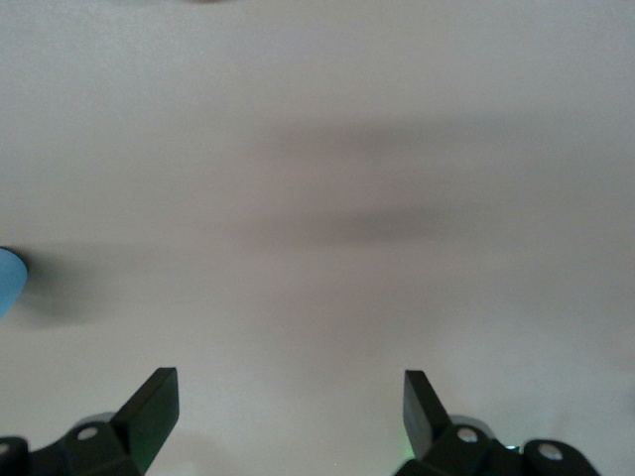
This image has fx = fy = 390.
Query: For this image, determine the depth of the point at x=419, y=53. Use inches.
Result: Roughly 14 in.
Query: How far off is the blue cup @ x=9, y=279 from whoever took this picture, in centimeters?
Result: Estimated at 38 cm.
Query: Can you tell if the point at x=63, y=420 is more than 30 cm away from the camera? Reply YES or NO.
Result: YES
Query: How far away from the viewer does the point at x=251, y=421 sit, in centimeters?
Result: About 54 cm from the camera.
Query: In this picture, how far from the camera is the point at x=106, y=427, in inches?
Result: 4 in or so.
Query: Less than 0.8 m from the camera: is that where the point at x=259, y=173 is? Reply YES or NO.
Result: YES
